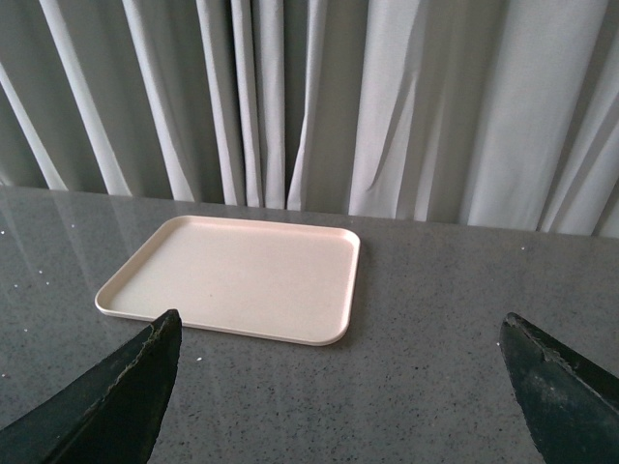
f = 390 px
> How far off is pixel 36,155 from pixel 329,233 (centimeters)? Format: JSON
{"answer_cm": 56.7}
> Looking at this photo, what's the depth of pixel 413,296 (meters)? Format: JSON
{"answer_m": 0.474}
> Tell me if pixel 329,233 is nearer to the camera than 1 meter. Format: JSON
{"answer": true}
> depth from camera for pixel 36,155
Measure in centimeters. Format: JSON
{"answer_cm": 70.4}
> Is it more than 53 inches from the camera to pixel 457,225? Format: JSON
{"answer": false}
